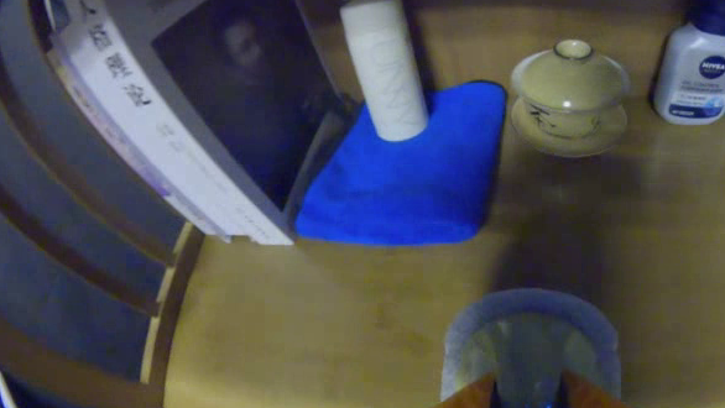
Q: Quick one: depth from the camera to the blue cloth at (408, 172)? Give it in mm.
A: 272 mm
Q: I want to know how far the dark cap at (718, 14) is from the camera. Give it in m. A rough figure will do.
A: 0.15 m
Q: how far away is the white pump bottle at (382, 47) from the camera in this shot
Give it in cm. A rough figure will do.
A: 25 cm
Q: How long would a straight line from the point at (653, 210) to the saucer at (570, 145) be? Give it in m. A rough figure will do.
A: 0.08 m
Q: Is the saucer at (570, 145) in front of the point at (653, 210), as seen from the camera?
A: No
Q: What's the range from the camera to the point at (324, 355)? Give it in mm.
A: 232 mm
